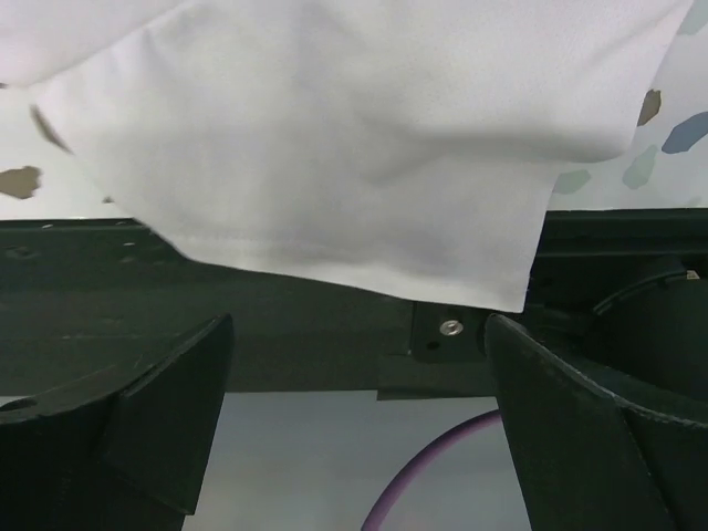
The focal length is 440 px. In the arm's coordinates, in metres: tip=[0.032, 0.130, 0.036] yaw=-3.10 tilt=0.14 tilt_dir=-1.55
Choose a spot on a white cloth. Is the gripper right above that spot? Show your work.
White cloth: pixel (370, 144)
Spot straight below the gripper: (359, 265)
Gap right in the picture ≈ 0.003 m
Gap up in the picture ≈ 0.051 m
Picture right, in the arm's axes = (cos(yaw), sin(yaw)) = (cos(-3.10), sin(-3.10)) = (-0.999, -0.042)
Picture up, in the arm's axes = (-sin(yaw), cos(yaw)) = (0.042, -0.999)
Move = gap right × picture right + gap up × picture up = 0.003 × (-0.999, -0.042) + 0.051 × (0.042, -0.999) = (-0.001, -0.051) m
New position = tip + move = (0.032, 0.130) + (-0.001, -0.051) = (0.031, 0.079) m
Length of the move = √((-0.001)² + (-0.051)²) = 0.051 m
Lined up (within 0.02 m)? 0.051 ≥ 0.02, so no
